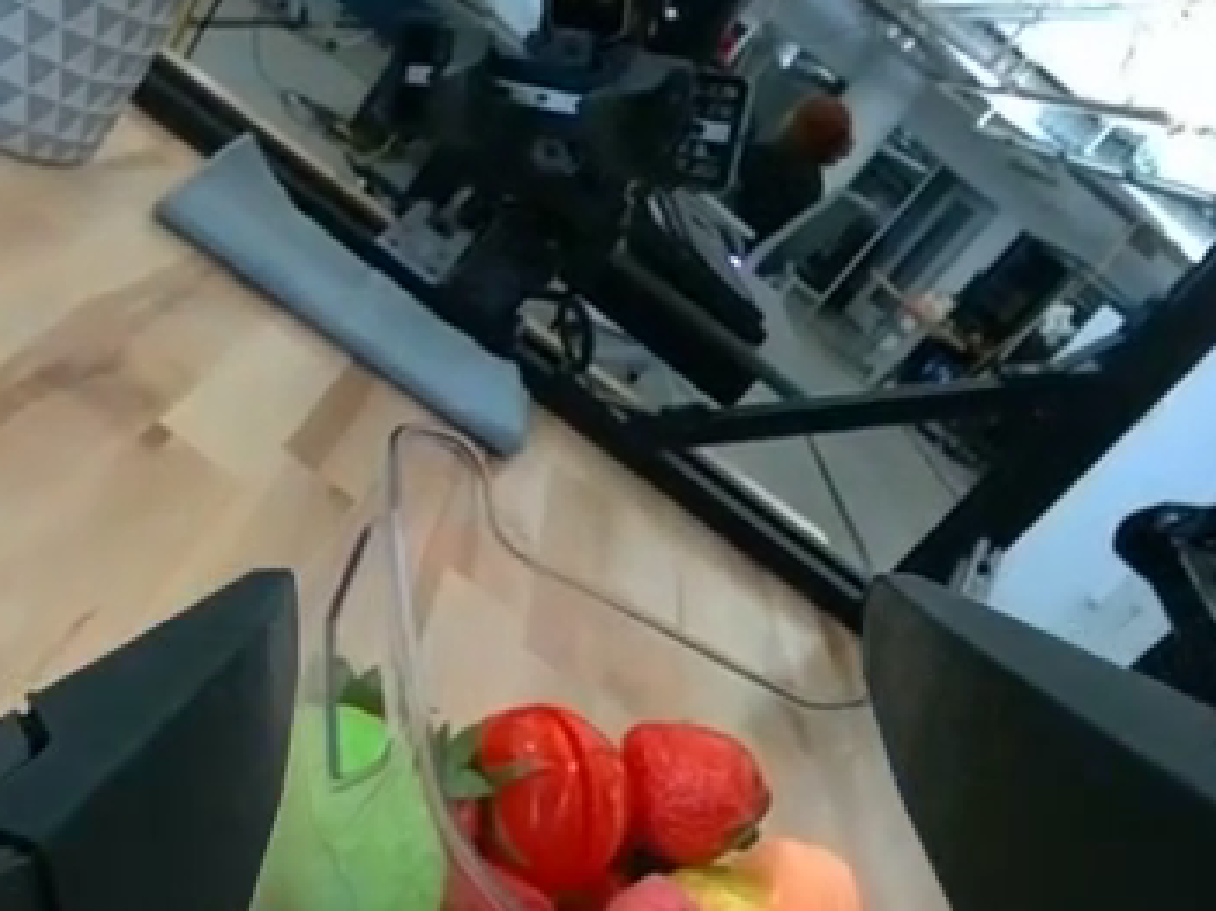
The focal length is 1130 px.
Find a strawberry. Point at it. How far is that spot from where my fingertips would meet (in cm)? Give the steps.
Where the fingertips would meet: at (587, 620), depth ≈ 11.0 cm
Strawberry: at (701, 798), depth ≈ 31.2 cm
Forward = object depth - fingertip depth = 31.2 - 11.0 = 20.2 cm
Right of the fingertips ≈ 5.1 cm
Down from the fingertips ≈ 8.5 cm
Distance = sqrt(forward^2 + right^2 + down^2) = sqrt(20.2^2 + 5.1^2 + 8.5^2) = 22.5 cm
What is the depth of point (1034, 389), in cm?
72.1
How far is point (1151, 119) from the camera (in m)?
4.390
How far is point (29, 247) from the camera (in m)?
0.386
